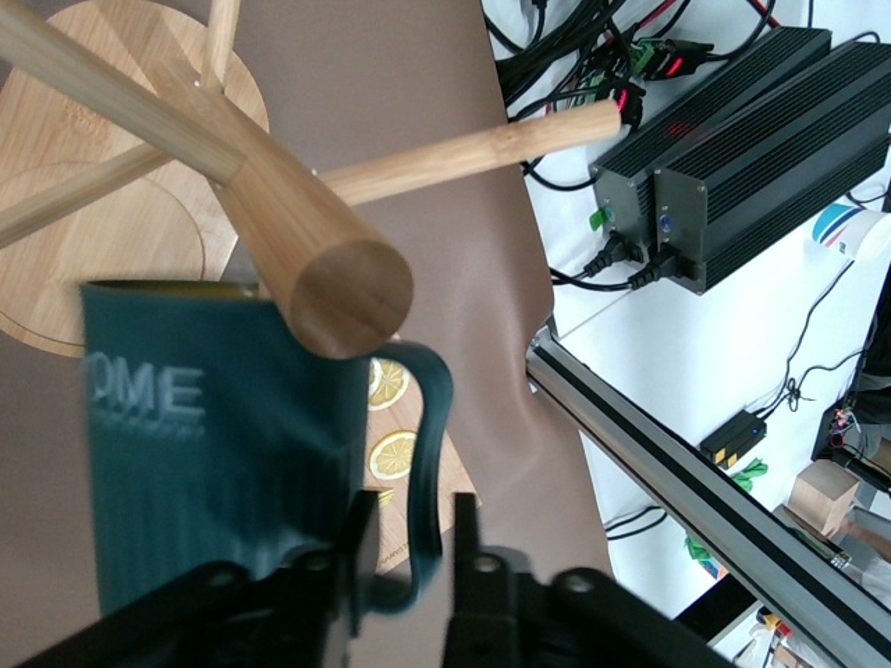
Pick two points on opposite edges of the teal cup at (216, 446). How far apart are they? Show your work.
Physical size: about 8.3 cm
Endpoints: (89, 447), (439, 445)
Apparent size = sqrt((439 - 89)^2 + (447 - 445)^2) = 350 px
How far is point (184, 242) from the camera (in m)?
0.344
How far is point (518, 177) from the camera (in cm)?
45.6
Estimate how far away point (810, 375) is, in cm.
102.3
